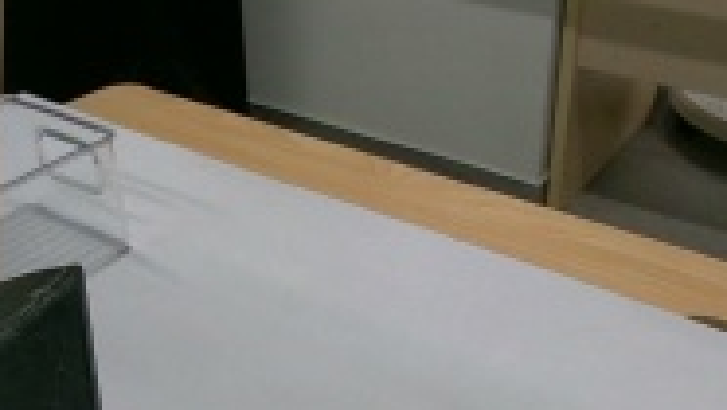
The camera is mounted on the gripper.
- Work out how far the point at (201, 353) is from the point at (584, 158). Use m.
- Approximately 1.451 m.
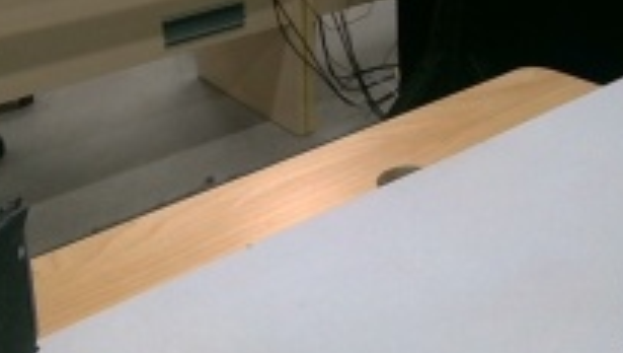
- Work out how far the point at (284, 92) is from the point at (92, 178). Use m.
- Approximately 0.573 m.
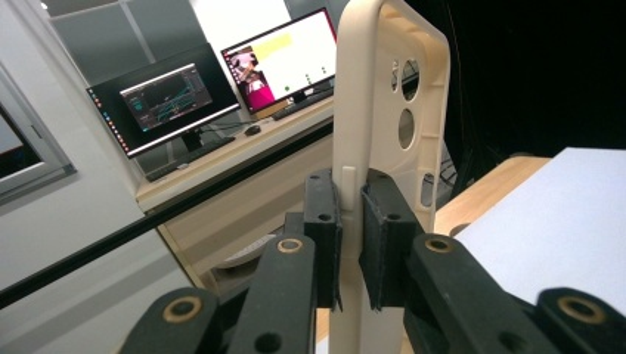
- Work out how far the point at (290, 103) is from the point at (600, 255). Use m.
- Approximately 1.659 m.
